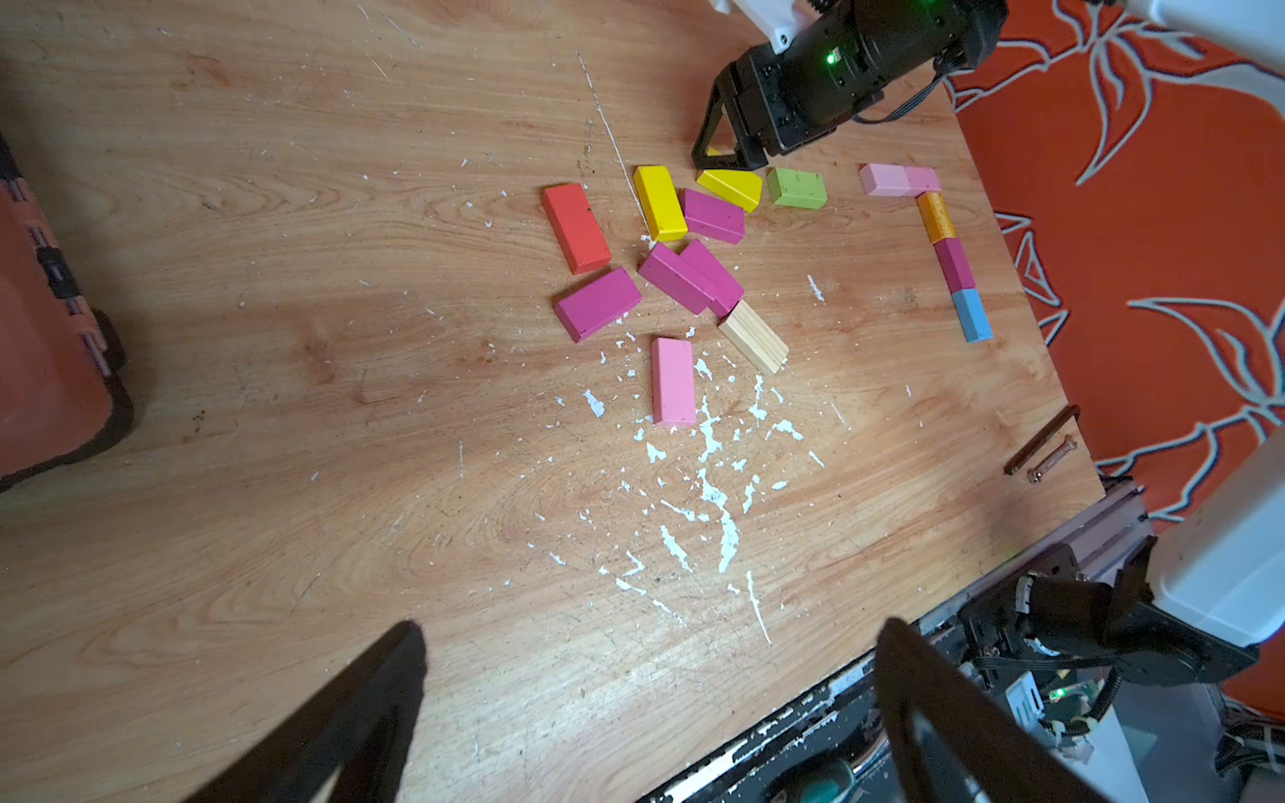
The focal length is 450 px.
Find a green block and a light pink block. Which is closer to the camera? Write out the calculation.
Green block: at (796, 188), depth ≈ 43.3 cm
Light pink block: at (671, 352), depth ≈ 33.7 cm
Depths: 33.7 < 43.3
Answer: light pink block
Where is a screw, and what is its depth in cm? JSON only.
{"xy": [1068, 447], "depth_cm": 53.8}
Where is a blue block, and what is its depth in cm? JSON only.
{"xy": [966, 299], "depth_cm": 50.9}
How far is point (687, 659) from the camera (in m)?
0.300
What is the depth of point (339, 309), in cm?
26.7
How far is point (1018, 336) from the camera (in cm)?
56.1
